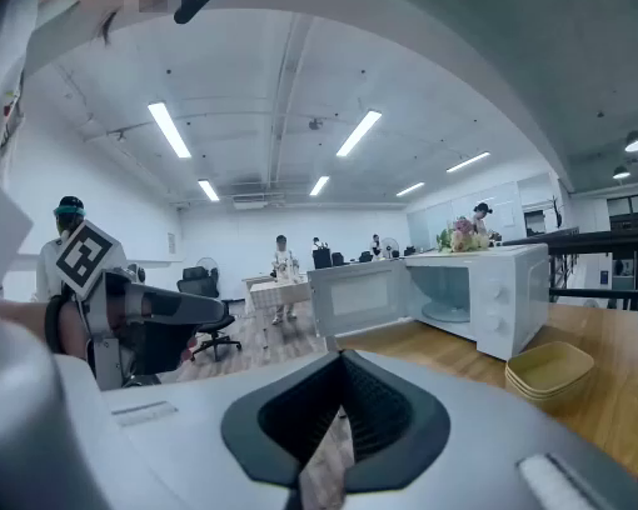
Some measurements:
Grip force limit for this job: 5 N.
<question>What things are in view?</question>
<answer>In view are a white microwave, flowers, stacked yellowish containers, a wooden surface, an office chair, a table, several people, ceiling lights and a black-and-white square marker.</answer>
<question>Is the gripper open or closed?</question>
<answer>The gripper looks partly open, with a gap between its jaws.</answer>
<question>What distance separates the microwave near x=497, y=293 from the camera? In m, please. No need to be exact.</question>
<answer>About 0.3 m</answer>
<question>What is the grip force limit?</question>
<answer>The grip force limit is 5 N.</answer>
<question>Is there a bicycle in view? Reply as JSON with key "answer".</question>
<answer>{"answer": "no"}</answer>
